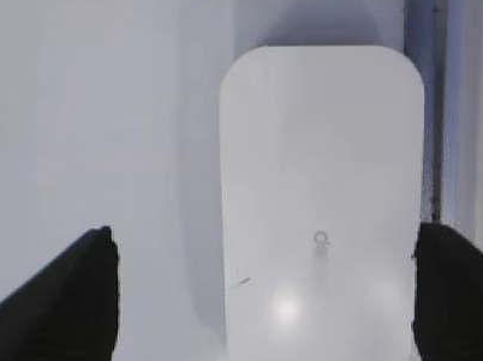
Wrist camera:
How far apart sideways are the gripper tips and the eraser at pixel <322, 235>, and in what direction (centimeters)? Answer: right by 1.9
How far in the gripper's pointing direction does the eraser at pixel <322, 235> lie beyond the fingertips (centimeters)? Answer: 5.6
